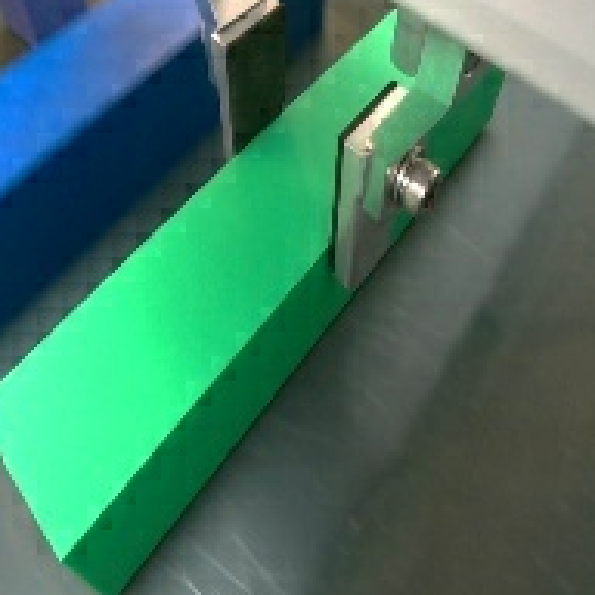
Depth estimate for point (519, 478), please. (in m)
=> 0.109
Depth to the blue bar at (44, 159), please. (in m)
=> 0.146
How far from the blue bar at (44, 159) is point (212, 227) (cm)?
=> 5.5
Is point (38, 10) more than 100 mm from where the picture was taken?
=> Yes
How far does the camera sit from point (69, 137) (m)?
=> 0.150
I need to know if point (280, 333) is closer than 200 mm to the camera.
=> Yes
